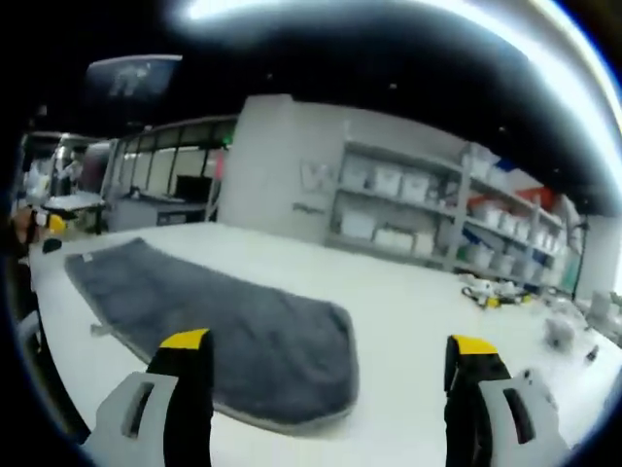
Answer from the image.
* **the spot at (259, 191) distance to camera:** 283 centimeters.
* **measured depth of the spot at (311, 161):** 274 centimeters.
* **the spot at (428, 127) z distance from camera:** 250 centimeters.
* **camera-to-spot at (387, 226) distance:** 276 centimeters.
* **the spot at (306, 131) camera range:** 267 centimeters.
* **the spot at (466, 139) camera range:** 239 centimeters.
